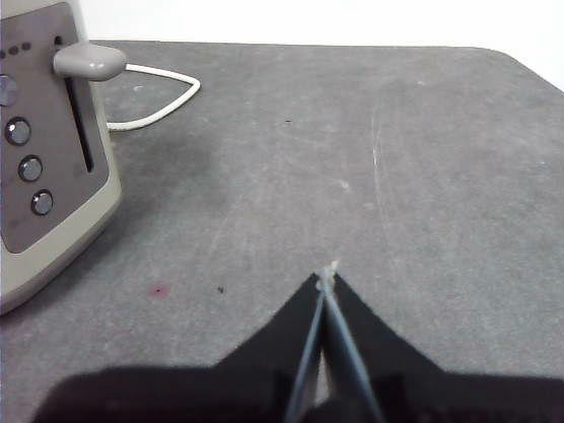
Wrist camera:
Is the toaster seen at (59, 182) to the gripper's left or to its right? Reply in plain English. The answer is left.
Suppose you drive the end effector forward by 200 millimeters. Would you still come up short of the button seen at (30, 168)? No.
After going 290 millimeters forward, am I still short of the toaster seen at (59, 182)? No.
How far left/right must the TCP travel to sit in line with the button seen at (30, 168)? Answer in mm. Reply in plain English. My estimate is 154 millimeters left.
